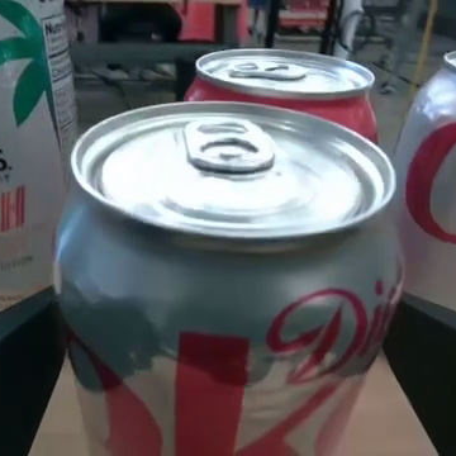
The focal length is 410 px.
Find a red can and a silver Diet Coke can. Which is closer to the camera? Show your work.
Red can: pixel (285, 82), depth ≈ 11.5 cm
Silver Diet Coke can: pixel (228, 272), depth ≈ 6.3 cm
Compare the depths: 6.3 < 11.5
Closer: silver Diet Coke can
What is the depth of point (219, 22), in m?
2.700
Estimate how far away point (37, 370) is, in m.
0.086
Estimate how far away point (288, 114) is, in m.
0.097
